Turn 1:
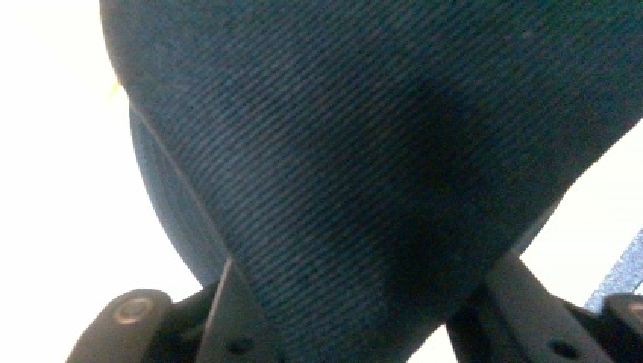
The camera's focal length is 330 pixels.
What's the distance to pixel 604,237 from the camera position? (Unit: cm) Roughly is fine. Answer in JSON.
{"answer_cm": 18}
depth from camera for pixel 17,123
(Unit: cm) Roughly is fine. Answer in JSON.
{"answer_cm": 18}
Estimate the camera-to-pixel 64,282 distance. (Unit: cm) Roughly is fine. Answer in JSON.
{"answer_cm": 19}
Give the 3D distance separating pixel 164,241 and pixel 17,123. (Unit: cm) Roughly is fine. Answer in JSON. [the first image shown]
{"answer_cm": 11}
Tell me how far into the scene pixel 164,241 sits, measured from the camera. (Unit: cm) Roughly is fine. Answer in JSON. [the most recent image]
{"answer_cm": 19}
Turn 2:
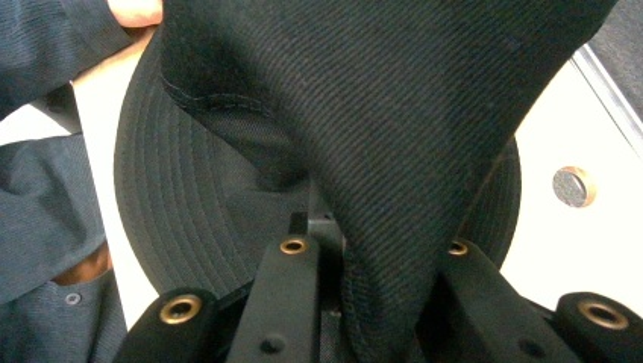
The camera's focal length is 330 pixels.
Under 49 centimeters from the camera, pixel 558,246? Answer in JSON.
{"answer": true}
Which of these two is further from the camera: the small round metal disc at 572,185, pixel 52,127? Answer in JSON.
{"answer": "pixel 52,127"}
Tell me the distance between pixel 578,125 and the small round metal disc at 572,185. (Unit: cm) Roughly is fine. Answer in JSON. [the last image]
{"answer_cm": 8}
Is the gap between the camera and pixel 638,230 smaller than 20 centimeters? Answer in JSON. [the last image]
{"answer": false}
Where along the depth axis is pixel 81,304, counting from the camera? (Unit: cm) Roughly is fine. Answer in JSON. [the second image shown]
{"answer_cm": 35}
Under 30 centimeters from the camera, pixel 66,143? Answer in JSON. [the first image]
{"answer": true}
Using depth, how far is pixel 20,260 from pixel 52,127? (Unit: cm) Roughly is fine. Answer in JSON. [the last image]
{"answer_cm": 33}
